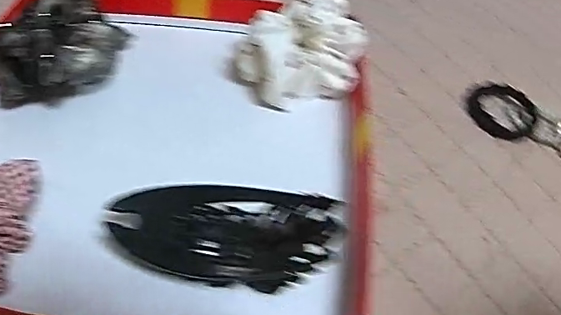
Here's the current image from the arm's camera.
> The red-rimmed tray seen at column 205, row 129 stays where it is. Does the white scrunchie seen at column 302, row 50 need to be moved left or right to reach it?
left
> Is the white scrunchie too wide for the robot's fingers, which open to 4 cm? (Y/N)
Y
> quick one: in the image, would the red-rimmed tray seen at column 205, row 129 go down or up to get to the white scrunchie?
up
